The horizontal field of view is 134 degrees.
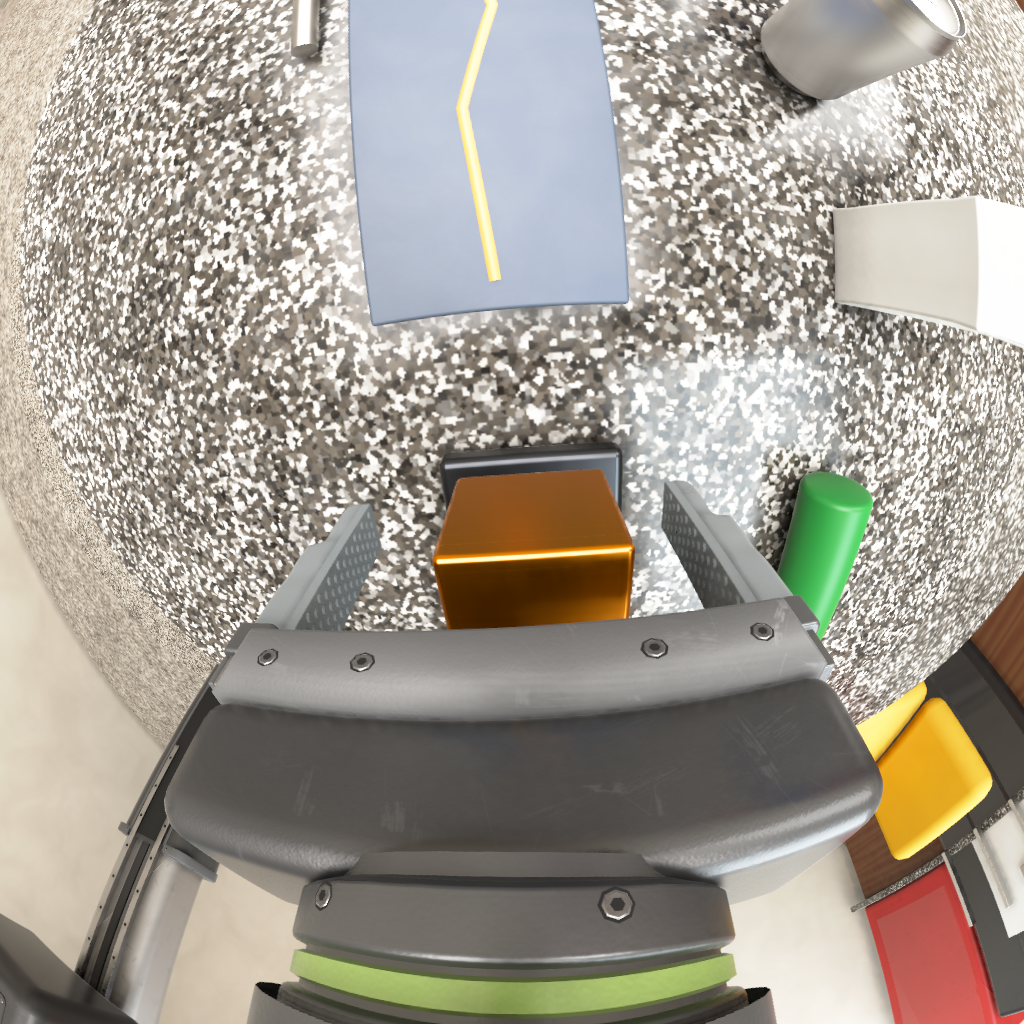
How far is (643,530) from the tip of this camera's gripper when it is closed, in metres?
0.130

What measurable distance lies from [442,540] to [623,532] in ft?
0.151

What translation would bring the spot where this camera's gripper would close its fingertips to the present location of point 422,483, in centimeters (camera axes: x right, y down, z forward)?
(-5.5, -1.8, 9.0)

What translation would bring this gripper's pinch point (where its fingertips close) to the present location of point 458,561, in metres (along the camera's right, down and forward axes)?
(-0.015, 0.011, -0.060)

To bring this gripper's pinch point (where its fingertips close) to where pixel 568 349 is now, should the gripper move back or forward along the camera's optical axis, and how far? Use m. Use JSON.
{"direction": "forward", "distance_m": 0.052}

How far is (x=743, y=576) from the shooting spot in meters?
0.100

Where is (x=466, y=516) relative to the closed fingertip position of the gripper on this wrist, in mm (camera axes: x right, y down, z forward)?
(-15, 0, -42)

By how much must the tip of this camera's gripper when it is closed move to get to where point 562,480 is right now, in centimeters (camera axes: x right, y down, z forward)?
(1.4, -1.1, -2.6)

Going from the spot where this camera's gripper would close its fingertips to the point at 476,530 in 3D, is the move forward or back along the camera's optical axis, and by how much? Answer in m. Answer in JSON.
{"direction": "back", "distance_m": 0.050}

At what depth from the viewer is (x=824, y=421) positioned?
22.6 centimetres

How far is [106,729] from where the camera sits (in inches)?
62.77

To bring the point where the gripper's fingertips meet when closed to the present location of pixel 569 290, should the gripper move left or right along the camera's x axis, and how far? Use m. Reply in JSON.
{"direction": "right", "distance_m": 0.026}

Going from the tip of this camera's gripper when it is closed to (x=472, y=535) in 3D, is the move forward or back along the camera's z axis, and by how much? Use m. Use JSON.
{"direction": "back", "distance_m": 0.052}

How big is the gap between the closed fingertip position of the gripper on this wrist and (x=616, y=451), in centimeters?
8.7

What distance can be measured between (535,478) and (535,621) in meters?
0.049

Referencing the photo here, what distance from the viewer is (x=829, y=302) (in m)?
0.191

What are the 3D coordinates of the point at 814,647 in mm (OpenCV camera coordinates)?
(53, 24, 61)

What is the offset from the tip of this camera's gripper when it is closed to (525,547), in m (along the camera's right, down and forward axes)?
(0.001, 0.007, -0.059)

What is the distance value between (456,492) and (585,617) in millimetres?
56

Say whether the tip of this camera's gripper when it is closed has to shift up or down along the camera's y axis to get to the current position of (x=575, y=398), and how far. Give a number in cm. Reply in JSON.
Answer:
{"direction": "up", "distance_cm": 6.2}
